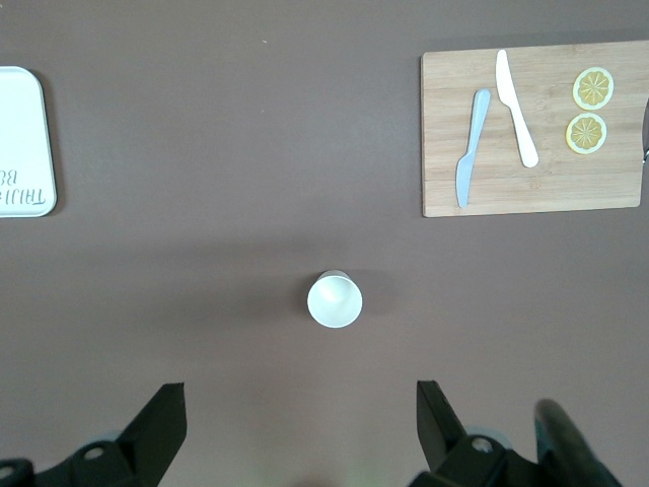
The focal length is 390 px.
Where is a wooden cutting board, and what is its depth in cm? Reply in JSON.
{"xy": [532, 131], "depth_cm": 58.8}
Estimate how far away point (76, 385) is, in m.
0.67
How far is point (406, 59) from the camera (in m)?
0.58
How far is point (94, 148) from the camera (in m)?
0.60
